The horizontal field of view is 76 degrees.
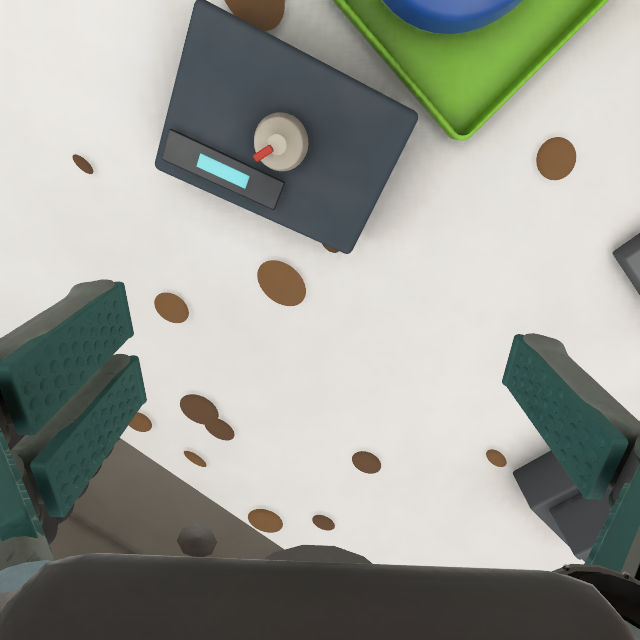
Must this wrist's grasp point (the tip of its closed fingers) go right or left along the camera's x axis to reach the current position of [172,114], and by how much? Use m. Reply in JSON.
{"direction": "left", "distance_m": 0.082}

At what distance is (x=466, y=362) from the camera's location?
351 millimetres

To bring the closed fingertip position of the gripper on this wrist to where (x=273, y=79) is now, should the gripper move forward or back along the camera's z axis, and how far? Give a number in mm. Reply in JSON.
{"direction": "forward", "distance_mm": 85}

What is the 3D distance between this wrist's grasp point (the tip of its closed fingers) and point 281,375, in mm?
235

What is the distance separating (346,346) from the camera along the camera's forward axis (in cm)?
34.7

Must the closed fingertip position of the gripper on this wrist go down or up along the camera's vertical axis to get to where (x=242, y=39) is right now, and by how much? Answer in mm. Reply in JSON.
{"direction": "up", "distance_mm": 155}

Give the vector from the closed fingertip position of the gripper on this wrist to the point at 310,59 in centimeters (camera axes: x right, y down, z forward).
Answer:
(-0.6, -14.7, 8.1)

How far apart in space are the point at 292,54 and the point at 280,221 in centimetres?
8.7

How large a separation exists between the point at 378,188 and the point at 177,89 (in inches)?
4.85

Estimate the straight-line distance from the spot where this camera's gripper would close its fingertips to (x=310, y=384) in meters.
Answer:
0.24

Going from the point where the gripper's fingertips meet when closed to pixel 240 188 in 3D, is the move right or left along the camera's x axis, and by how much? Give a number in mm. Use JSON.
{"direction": "left", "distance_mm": 47}

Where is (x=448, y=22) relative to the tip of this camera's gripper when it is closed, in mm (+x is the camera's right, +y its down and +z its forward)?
(66, -165, 79)

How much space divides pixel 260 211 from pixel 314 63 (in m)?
0.08

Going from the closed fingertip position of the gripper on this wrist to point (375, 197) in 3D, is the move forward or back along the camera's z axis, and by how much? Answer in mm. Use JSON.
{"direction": "forward", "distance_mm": 111}

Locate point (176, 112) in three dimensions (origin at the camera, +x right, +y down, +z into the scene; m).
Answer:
(-0.080, -0.115, 0.225)

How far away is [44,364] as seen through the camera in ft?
0.29

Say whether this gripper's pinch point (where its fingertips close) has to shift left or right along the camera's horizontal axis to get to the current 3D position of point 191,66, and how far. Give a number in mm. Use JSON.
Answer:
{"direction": "left", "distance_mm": 69}

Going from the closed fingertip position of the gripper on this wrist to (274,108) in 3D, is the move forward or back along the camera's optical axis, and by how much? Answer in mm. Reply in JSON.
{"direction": "forward", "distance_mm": 91}

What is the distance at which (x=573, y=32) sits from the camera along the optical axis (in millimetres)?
231

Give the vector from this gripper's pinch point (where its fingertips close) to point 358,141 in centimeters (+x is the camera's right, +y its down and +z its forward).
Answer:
(2.1, -11.1, 9.7)
